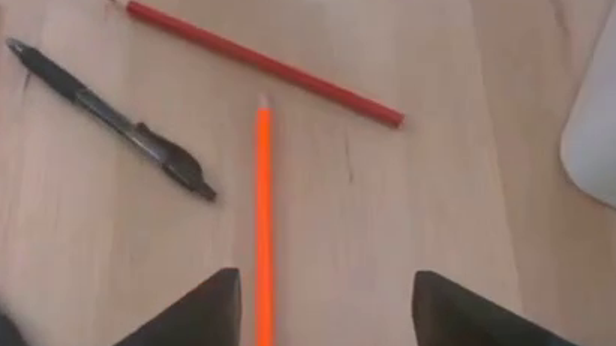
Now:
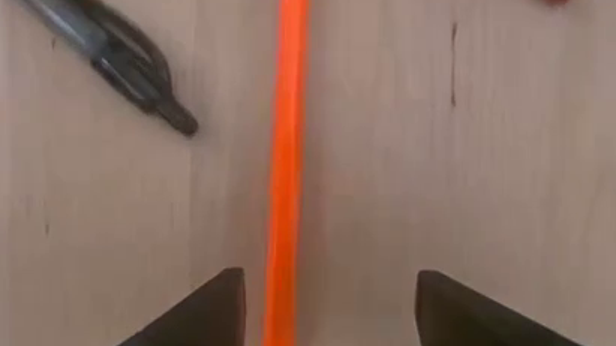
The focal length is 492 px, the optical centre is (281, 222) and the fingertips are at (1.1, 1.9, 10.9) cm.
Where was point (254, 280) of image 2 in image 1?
[247, 288]
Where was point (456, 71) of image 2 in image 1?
[351, 165]
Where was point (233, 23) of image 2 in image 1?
[233, 146]
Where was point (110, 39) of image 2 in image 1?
[172, 155]
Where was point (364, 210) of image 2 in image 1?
[311, 241]
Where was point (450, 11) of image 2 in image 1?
[344, 135]
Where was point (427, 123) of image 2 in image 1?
[340, 193]
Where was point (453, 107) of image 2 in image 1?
[352, 184]
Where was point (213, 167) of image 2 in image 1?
[225, 220]
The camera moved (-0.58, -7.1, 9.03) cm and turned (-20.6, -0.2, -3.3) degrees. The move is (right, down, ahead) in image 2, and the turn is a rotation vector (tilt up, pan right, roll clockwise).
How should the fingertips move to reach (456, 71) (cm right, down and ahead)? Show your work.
Match in image 1: (351, 165)
Lens distortion: small
With the camera's turn undone = (351, 165) rotated by (20.6, 0.2, 3.3) degrees = (370, -26)
Shift in y = -26 − 71 = -97 px
Pixels from centre = -26 − 222 = -248 px
Depth = (focal length × move down − pixels from centre × move ahead) / shift = (492 × (-7.1) − (-248) × 9.03) / (-97) = (-3493.2 − (-2239.44)) / (-97) = -1253.76 / (-97) = 12.9 cm
Right of the camera = (x − centre x) × depth / focal length = (456 − 281) × 12.9 / 492 = 4.6 cm
Down from the camera = (y − centre y) × depth / focal length = (71 − 222) × 12.9 / 492 = -4.0 cm
From the fingertips = (right, down, depth) − fingertips = (4.6, -4.0, 12.9) − (1.1, 1.9, 10.9) = (3.5, -5.9, 2.0) cm
Would closing now pinch that exact spot? no
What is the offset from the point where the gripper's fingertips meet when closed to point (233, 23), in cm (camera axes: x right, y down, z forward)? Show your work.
Match in image 1: (233, 146)
Lens distortion: small
With the camera's turn undone = (233, 146) rotated by (20.6, 0.2, 3.3) degrees = (239, -58)
Shift in y = -58 − 23 = -81 px
Pixels from centre = -58 − 222 = -280 px
Depth = (focal length × move down − pixels from centre × move ahead) / shift = (492 × (-7.1) − (-280) × 9.03) / (-81) = (-3493.2 − (-2528.4)) / (-81) = -964.8 / (-81) = 11.9 cm
Right of the camera = (x − centre x) × depth / focal length = (233 − 281) × 11.9 / 492 = -1.2 cm
Down from the camera = (y − centre y) × depth / focal length = (23 − 222) × 11.9 / 492 = -4.8 cm
From the fingertips = (right, down, depth) − fingertips = (-1.2, -4.8, 11.9) − (1.1, 1.9, 10.9) = (-2.3, -6.7, 1.0) cm
Would closing now pinch that exact spot? no
